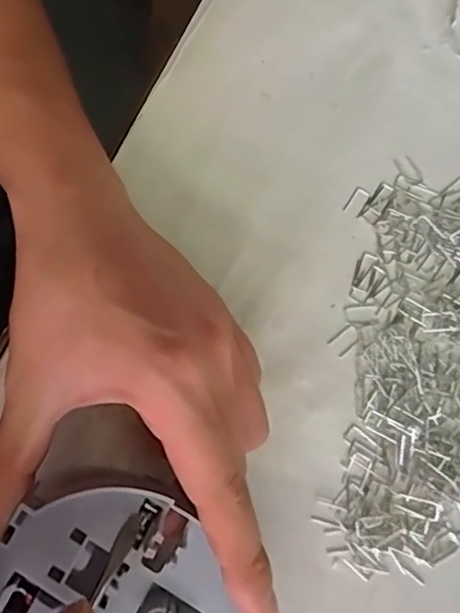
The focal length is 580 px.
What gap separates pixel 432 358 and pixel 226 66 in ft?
0.579

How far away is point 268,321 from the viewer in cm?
28.0

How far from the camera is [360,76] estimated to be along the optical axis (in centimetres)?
30.9

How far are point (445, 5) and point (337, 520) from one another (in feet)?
0.892

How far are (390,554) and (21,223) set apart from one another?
206 mm

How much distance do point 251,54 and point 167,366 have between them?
18.8 centimetres

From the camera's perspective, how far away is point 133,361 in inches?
7.98

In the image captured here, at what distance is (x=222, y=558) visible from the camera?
0.691ft

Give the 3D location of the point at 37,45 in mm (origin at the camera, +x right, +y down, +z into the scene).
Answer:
(-97, -132, 267)

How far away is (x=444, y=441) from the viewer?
282 millimetres

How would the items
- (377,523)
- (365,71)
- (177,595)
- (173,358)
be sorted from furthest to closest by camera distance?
1. (365,71)
2. (377,523)
3. (177,595)
4. (173,358)

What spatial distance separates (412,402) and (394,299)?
1.84 inches

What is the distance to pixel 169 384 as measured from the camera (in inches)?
7.97

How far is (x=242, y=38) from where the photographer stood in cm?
30.4

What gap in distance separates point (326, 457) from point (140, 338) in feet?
0.380

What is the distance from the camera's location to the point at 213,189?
28.6 cm

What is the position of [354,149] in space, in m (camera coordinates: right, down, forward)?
(0.063, -0.082, 0.301)

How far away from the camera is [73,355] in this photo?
209mm

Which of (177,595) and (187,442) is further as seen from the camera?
(177,595)

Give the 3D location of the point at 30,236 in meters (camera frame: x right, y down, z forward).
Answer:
(-0.079, -0.028, 0.220)

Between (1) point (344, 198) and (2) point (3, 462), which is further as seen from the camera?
(1) point (344, 198)

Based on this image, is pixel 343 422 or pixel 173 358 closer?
pixel 173 358

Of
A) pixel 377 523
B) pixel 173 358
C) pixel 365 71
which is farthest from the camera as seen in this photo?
pixel 365 71
